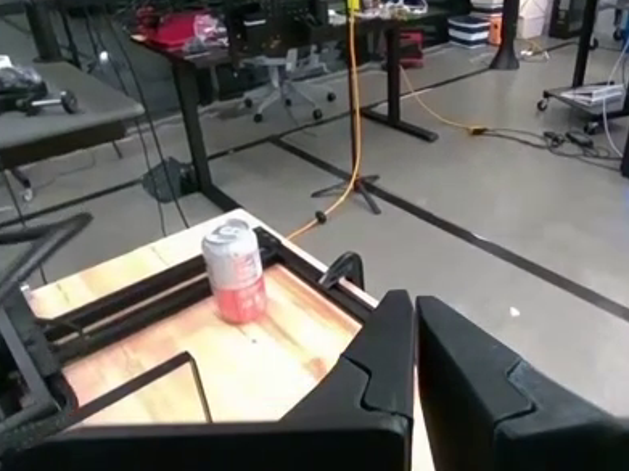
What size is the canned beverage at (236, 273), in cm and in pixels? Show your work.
Real span: about 12.9 cm
Endpoints: (224, 223), (248, 321)
Apparent span = sqrt((248 - 224)^2 + (321 - 223)^2) = 101 px
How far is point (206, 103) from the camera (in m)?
3.799
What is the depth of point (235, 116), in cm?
380.6
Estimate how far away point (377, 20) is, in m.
2.821
